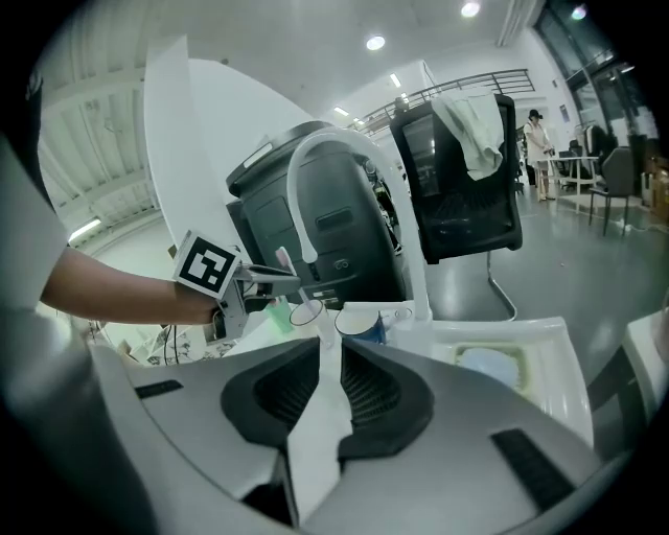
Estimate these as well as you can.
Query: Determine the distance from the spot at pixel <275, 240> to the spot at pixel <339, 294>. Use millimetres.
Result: 335 mm
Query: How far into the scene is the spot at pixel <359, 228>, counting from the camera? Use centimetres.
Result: 52.7 cm
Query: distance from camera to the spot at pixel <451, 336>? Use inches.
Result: 8.2 in
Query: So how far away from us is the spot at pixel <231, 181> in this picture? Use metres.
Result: 0.509 m
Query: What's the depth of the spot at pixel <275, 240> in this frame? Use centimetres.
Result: 61.7 cm
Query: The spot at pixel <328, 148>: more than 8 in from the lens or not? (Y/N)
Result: Y
